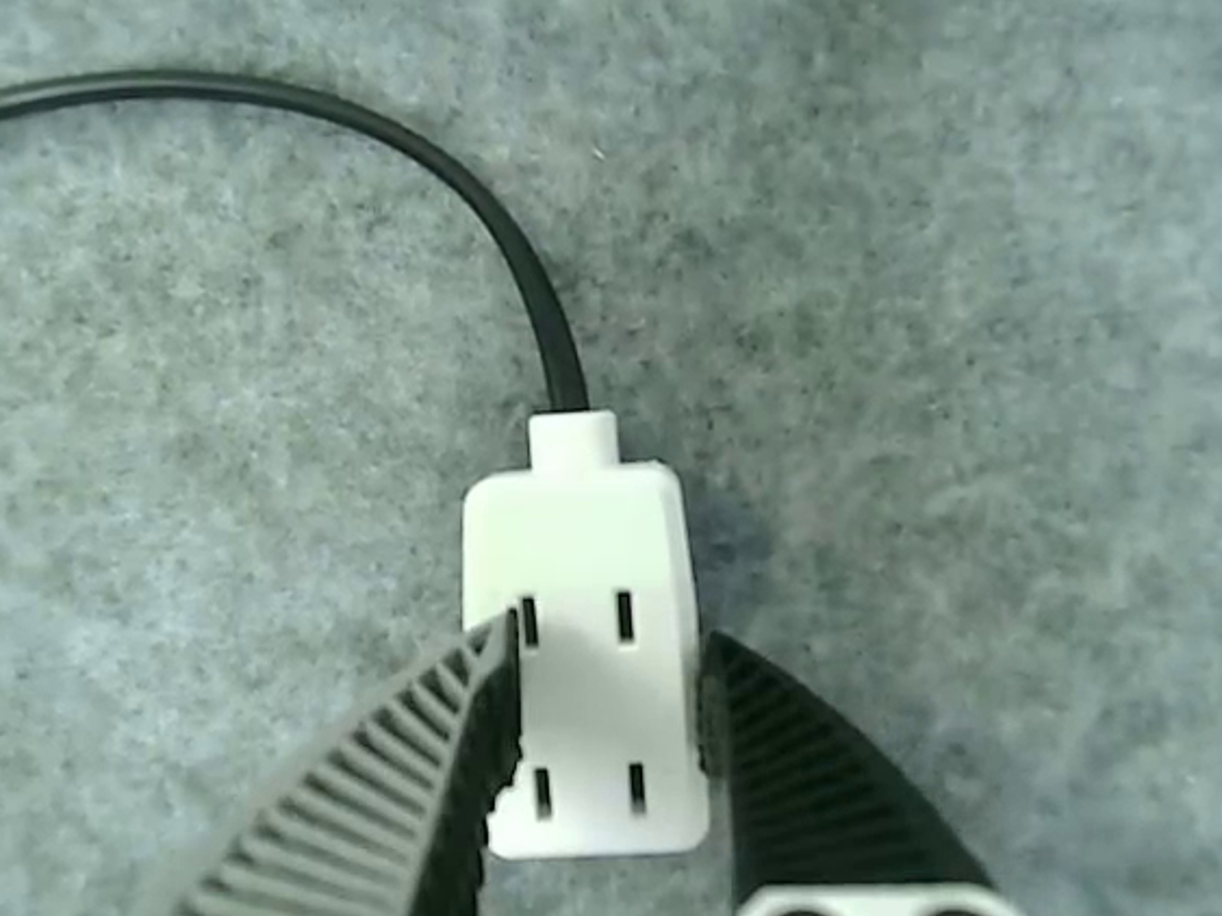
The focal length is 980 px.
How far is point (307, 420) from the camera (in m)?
0.136
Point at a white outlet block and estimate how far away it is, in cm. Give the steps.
Pixel: (580, 552)
Endpoints: (567, 415), (595, 854)
Size in pixels = sqrt((595 - 567)^2 + (854 - 415)^2) = 440 px
Actual size: about 5.5 cm
Distance = focal length * actual size / size in pixels = 980 * 5.5 / 440 = 12.2 cm
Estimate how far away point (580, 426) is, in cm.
12.5
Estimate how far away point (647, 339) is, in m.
0.139
